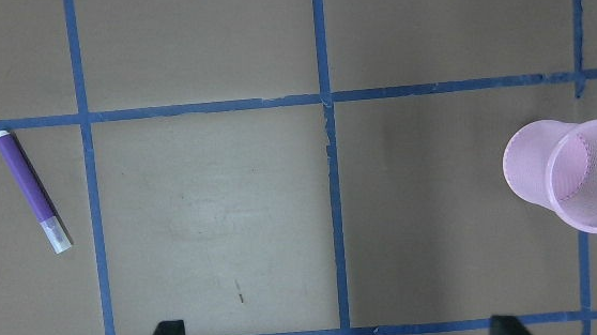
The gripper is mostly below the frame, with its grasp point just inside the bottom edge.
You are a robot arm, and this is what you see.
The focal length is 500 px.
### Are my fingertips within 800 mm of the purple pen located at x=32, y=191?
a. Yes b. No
a

